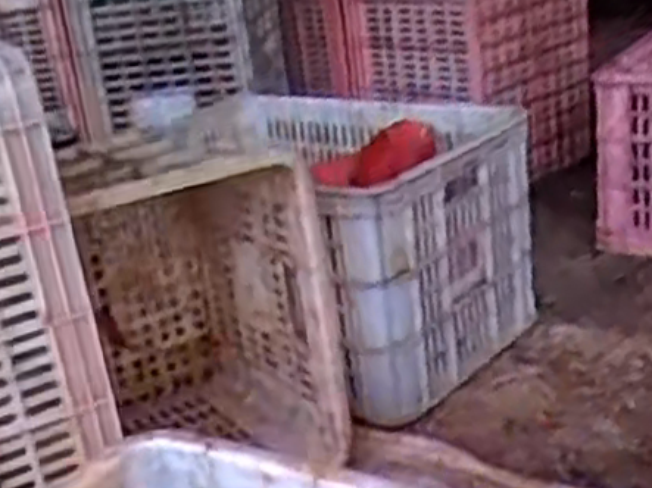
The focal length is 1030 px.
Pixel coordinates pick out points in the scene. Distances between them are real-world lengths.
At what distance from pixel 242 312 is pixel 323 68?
3.063ft

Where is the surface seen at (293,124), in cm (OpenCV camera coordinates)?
(-4.9, -18.1, 154.7)

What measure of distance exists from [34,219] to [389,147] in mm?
625

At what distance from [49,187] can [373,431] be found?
50.9 cm

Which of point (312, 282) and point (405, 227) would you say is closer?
point (312, 282)

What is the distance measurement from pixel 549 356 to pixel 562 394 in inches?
3.95

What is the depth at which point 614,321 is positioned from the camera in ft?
4.54

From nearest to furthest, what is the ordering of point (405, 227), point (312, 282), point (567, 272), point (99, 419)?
point (99, 419) < point (312, 282) < point (405, 227) < point (567, 272)

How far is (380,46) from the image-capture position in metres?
1.83

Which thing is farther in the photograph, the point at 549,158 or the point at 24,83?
the point at 549,158

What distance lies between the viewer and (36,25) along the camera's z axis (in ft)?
5.52

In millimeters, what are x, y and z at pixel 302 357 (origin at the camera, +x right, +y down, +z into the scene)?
(-25, 120, 1080)

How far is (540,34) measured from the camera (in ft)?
5.95

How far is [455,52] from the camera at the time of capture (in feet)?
5.58

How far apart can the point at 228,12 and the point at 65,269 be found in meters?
0.95

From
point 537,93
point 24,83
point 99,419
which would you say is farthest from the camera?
point 537,93

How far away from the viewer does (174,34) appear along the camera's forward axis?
5.323 feet

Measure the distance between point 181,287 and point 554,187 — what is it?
917 mm

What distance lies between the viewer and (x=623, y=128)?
1494 mm

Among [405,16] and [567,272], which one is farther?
[405,16]

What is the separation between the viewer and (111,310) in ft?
3.97

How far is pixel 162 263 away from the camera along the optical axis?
1228 mm

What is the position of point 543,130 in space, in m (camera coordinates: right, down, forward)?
(0.396, -0.208, 1.886)
